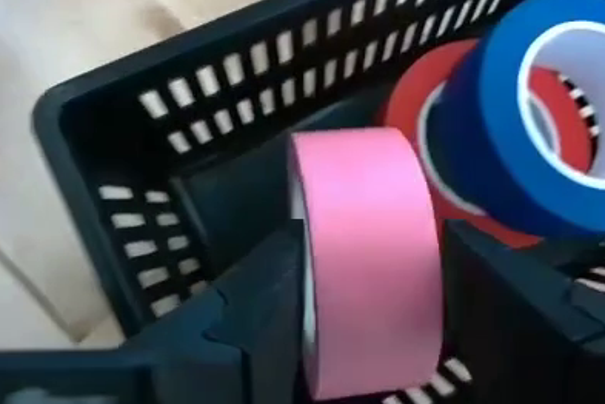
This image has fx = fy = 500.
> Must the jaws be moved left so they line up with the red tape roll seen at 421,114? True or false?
false
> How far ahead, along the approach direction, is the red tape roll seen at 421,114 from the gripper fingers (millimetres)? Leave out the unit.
39
